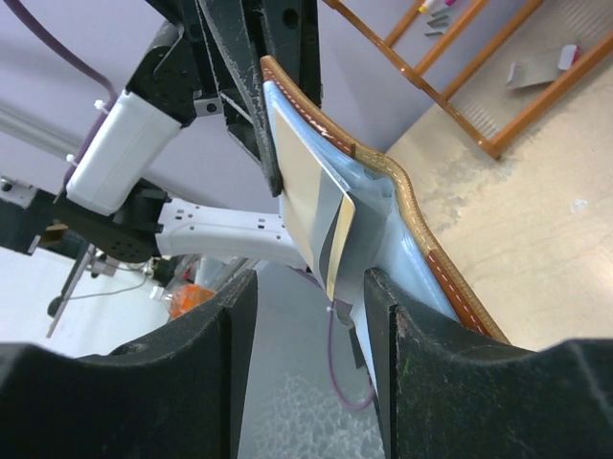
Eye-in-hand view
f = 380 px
- What is the depth value of pixel <171, 95>?
(1) 8.4 inches
(2) 17.3 inches
(3) 12.0 inches
- 3
- Report the depth value at pixel <102, 146>.
(1) 22.2 inches
(2) 14.0 inches
- 2
- Tell which is farther away: pixel <409, 275> or pixel <228, 239>.
(1) pixel <409, 275>
(2) pixel <228, 239>
- 2
- In terms of distance from the camera, does pixel <446, 167> exceed pixel <422, 377>?
(1) No
(2) Yes
- 2
